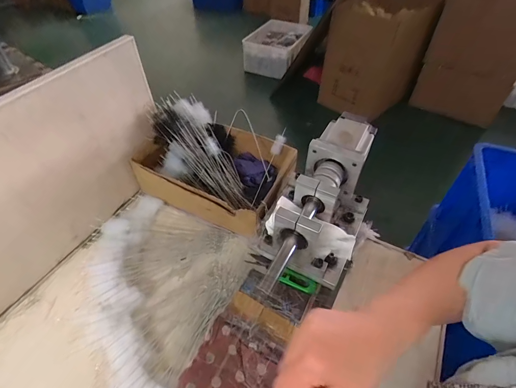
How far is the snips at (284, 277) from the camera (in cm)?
46.4
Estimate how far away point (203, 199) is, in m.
0.519
